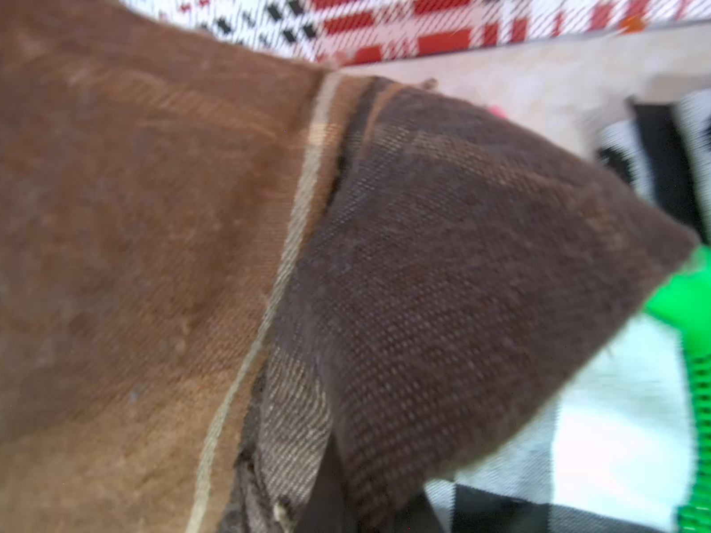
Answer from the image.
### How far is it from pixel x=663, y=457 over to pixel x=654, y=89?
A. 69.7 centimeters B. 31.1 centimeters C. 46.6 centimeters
B. 31.1 centimeters

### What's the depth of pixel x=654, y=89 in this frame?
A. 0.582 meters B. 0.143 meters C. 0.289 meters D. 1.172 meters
C. 0.289 meters

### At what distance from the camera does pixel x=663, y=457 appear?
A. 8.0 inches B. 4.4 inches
A. 8.0 inches

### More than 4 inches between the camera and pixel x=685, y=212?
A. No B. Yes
B. Yes

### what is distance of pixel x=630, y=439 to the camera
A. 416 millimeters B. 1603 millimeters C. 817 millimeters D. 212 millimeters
D. 212 millimeters

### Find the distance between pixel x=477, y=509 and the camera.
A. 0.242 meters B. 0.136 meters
A. 0.242 meters

